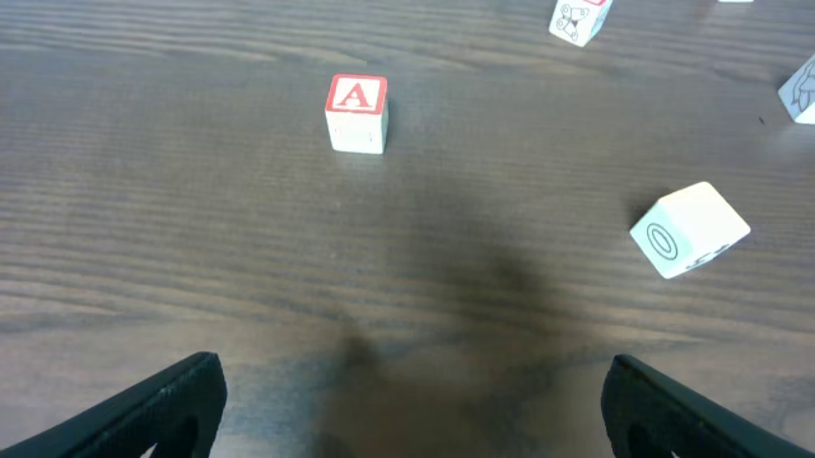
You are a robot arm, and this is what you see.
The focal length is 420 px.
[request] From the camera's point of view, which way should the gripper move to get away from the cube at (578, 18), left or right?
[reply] Left.
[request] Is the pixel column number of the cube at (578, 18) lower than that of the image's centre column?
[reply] No.
